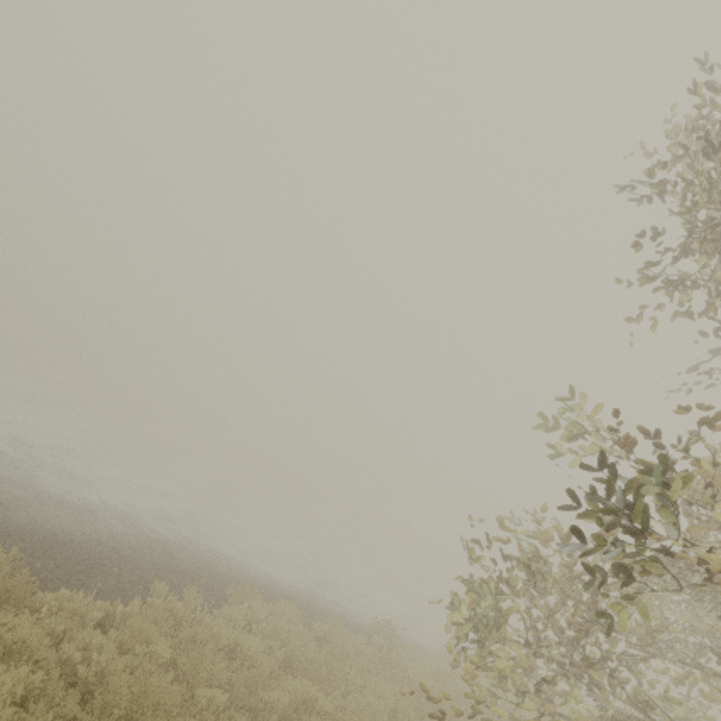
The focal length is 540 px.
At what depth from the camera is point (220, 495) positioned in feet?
91.5

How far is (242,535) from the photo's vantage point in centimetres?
2008

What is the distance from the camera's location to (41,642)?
5636mm

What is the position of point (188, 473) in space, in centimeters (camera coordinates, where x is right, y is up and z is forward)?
(-989, -652, 2973)

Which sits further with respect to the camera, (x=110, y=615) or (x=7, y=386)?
(x=7, y=386)

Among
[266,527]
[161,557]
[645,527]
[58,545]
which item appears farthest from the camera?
[266,527]

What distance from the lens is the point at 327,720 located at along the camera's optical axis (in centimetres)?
797

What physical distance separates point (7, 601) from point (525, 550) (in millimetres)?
6487

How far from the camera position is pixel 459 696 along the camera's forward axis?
12.9 m

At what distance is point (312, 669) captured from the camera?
9.48 meters

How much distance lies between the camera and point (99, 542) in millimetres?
10927

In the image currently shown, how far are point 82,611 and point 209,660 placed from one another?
6.59 feet

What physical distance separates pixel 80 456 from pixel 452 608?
16420 millimetres

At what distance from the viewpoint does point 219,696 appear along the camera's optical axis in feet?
21.8

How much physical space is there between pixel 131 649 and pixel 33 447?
11812 mm

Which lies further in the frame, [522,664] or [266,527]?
[266,527]

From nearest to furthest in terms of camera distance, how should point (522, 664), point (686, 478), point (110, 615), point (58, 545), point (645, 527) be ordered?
1. point (645, 527)
2. point (686, 478)
3. point (522, 664)
4. point (110, 615)
5. point (58, 545)

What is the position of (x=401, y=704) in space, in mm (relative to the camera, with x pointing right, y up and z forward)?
(729, -6352, 9744)

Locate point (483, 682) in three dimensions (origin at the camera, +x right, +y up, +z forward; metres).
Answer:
(3.25, -8.75, 14.61)

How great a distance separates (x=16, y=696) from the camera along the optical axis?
4.68m

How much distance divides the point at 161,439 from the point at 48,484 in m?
26.6
